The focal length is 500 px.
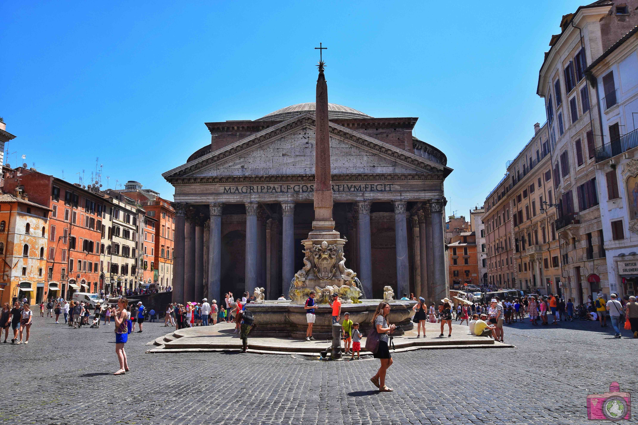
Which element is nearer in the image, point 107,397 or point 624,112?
point 107,397

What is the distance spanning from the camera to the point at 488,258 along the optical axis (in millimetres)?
61531

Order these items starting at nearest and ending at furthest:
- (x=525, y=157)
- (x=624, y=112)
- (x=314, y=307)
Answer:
(x=314, y=307) < (x=624, y=112) < (x=525, y=157)

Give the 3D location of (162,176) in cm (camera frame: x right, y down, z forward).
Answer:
(-934, -218, 2984)

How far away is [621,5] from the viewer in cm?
2375

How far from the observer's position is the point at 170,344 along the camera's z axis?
12.3m

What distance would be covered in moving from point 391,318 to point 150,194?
204 ft

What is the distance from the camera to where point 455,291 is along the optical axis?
39.8 m

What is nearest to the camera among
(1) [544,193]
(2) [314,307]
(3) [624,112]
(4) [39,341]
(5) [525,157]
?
(2) [314,307]

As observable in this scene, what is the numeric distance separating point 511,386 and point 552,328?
13.8m

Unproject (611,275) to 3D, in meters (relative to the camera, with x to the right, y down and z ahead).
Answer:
(12.88, 2.77, 21.95)

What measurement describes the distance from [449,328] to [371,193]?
16.8 m

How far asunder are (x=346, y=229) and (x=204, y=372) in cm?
3003

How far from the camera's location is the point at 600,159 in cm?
2227

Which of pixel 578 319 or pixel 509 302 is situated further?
pixel 509 302

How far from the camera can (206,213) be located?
35.5 meters

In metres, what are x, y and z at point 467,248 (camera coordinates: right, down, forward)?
(22.62, 5.53, 76.06)

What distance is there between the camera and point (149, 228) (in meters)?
61.6

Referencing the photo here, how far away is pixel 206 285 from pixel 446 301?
23273 mm

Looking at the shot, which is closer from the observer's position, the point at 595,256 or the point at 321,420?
the point at 321,420

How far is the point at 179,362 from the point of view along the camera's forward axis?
9.97 m

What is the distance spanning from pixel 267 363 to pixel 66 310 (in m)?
19.9

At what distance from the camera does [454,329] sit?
56.2ft
